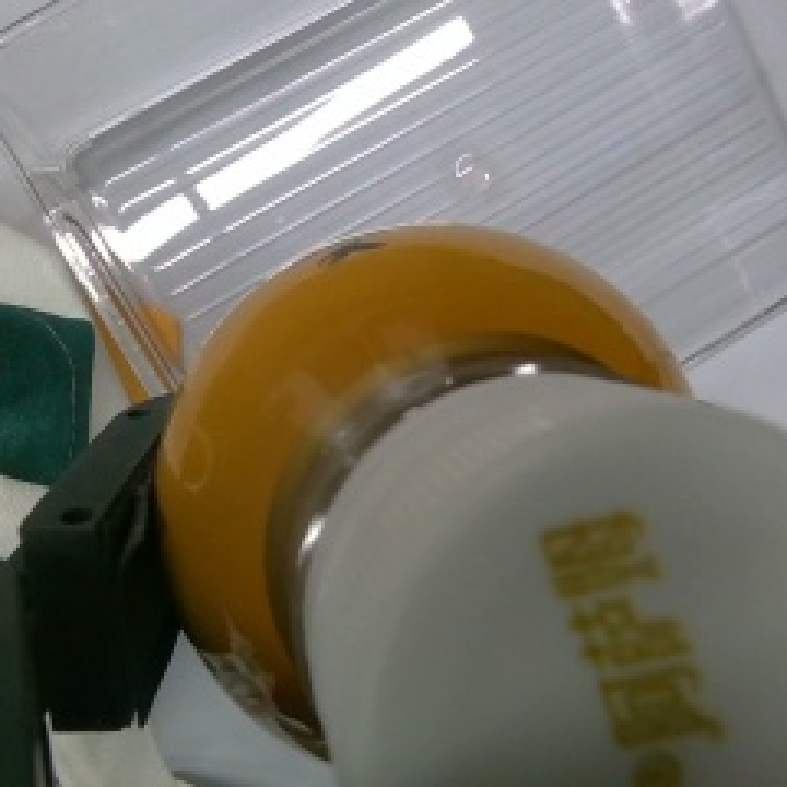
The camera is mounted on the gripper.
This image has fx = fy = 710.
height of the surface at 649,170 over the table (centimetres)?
Approximately 0.0 cm
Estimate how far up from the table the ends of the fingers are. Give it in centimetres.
Approximately 14.7 cm
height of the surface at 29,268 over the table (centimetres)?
Approximately 6.7 cm
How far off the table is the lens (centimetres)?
Approximately 25.7 cm
